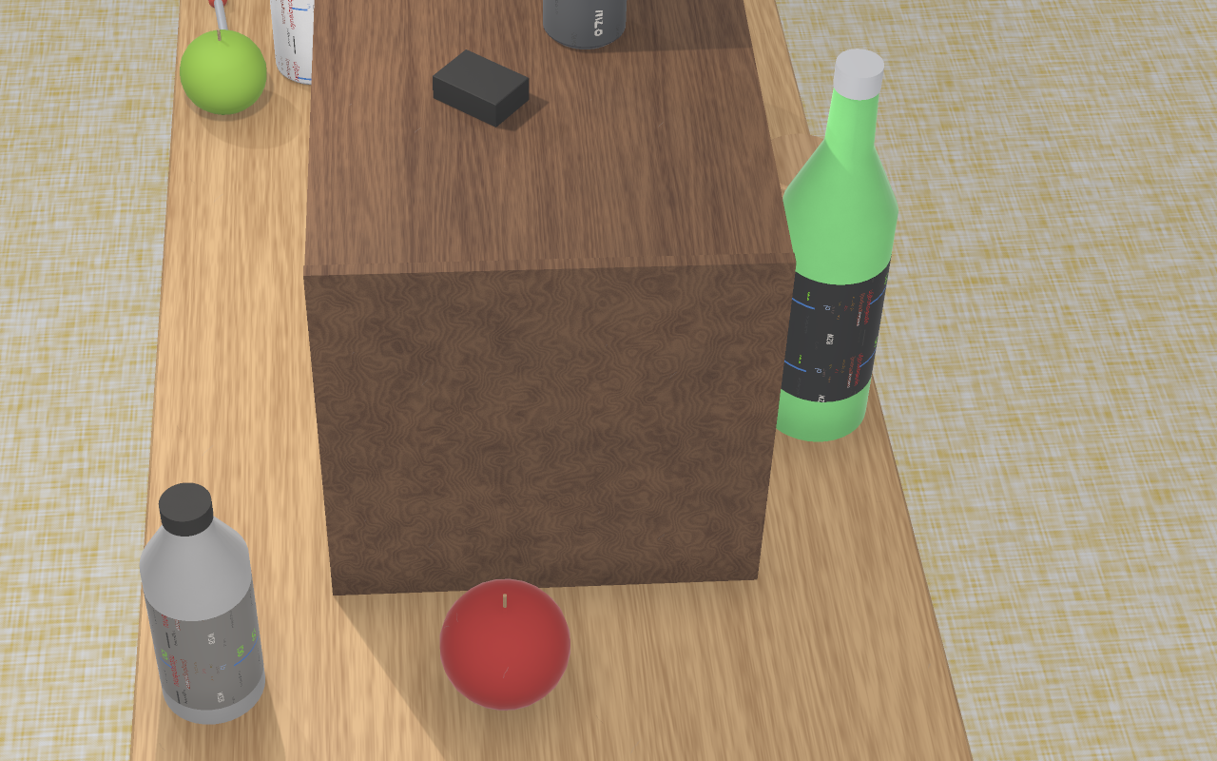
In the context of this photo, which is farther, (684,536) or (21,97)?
(21,97)

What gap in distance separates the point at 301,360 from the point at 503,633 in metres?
0.347

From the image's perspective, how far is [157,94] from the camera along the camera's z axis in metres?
2.891

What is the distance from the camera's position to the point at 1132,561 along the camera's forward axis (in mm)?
2369

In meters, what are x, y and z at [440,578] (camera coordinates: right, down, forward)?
(-0.109, 0.129, 1.420)

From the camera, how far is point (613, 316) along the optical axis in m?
1.264

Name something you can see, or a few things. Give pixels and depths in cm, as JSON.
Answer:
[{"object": "block", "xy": [480, 87], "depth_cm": 132.1}]

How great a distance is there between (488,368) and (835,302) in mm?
272

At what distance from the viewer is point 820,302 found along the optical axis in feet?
4.729

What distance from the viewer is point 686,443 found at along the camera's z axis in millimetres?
1345

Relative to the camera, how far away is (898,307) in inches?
104.04

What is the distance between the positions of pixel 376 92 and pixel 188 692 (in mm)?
385

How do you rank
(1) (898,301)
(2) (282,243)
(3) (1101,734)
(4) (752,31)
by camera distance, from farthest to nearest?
(1) (898,301), (3) (1101,734), (4) (752,31), (2) (282,243)

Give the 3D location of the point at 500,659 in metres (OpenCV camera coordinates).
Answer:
(-0.065, 0.168, 1.313)

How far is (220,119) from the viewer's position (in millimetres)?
1769

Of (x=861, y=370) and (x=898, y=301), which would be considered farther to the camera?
(x=898, y=301)

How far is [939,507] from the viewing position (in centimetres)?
241.6

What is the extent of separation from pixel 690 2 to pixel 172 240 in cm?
47.7
